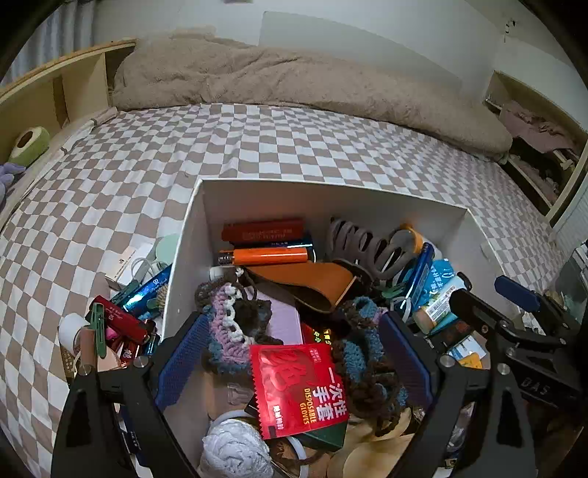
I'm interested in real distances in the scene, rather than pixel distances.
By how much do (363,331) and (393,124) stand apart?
0.873 m

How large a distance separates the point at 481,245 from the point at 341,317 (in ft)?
0.656

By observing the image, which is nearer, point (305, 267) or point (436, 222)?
point (305, 267)

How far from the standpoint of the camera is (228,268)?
204 millimetres

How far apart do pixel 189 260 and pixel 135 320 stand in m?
0.102

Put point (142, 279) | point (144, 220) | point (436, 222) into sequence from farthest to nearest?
point (144, 220) > point (436, 222) > point (142, 279)

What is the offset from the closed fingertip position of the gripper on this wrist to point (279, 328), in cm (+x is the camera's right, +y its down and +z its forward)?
(-0.9, 2.3, 3.5)

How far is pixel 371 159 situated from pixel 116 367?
23.10 inches

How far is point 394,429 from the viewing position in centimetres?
10.7

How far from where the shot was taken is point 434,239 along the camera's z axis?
0.260m

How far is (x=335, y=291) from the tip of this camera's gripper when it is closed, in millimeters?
41

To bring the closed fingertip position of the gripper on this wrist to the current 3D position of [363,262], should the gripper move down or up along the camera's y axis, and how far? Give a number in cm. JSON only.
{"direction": "up", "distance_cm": 2.6}

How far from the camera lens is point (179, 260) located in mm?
128

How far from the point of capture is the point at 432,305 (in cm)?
16.7

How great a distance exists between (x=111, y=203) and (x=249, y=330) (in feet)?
1.093

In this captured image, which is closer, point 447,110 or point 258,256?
point 258,256

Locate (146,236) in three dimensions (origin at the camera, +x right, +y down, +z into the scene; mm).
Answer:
(-199, -21, 262)

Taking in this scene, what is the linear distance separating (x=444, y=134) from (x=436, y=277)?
2.940ft

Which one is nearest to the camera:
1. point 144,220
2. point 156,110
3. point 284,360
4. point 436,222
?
point 284,360

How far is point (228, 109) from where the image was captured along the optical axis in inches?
22.72

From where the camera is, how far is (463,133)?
68.9 cm

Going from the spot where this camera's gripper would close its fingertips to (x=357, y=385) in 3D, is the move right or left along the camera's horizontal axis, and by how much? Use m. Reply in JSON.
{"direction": "right", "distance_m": 0.045}

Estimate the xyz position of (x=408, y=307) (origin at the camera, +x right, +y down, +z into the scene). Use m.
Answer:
(0.100, 0.048, 0.172)

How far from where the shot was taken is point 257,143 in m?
0.444

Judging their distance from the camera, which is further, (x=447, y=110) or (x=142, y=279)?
(x=447, y=110)

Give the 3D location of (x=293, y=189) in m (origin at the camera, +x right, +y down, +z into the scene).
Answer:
(0.001, -0.054, 0.190)

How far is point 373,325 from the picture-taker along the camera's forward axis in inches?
5.51
